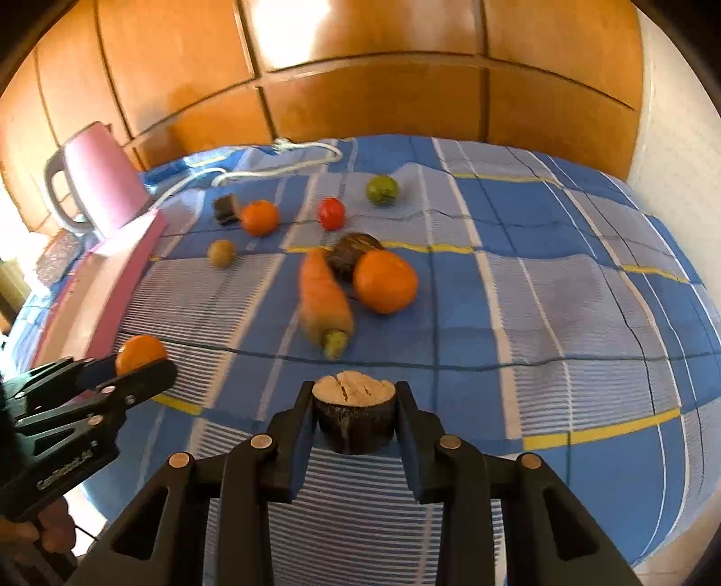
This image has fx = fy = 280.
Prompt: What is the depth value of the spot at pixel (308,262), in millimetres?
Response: 199 mm

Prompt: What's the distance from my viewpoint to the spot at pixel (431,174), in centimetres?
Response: 28 cm

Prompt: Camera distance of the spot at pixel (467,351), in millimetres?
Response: 147 mm

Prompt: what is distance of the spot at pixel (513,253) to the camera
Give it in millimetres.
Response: 199 mm

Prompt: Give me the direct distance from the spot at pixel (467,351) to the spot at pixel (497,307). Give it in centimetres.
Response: 4 cm

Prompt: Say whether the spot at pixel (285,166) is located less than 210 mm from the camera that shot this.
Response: nope

